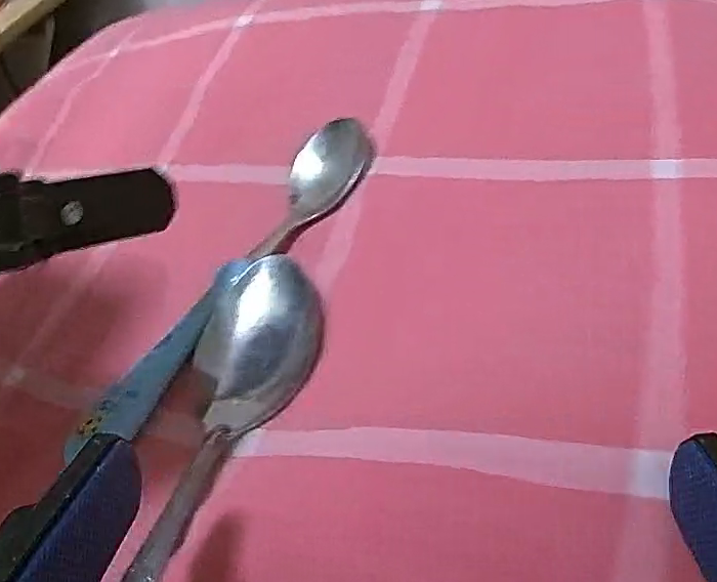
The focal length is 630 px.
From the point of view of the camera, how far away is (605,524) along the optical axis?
0.11 meters

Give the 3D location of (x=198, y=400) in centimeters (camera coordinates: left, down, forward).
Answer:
(4.6, 3.1, 17.5)

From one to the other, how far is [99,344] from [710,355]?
184mm

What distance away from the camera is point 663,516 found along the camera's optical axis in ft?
0.34

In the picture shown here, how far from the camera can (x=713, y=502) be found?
8.6cm

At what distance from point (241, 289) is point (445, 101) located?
0.11 meters

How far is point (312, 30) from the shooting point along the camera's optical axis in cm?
28.2

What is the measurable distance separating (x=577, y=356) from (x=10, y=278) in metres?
0.23

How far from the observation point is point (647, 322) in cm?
14.1

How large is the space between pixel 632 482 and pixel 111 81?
1.075ft

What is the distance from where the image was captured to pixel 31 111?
13.56 inches

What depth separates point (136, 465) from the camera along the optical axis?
0.358 feet

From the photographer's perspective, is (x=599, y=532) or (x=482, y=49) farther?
(x=482, y=49)

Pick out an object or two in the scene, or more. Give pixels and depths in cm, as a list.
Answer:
- plain spoon [259,345]: 16.6 cm

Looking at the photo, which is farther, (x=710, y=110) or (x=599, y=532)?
(x=710, y=110)

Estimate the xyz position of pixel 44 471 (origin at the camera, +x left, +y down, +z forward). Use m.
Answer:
(0.096, 0.056, 0.170)

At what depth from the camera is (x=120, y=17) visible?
0.79 metres

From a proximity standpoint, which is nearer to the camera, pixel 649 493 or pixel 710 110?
pixel 649 493
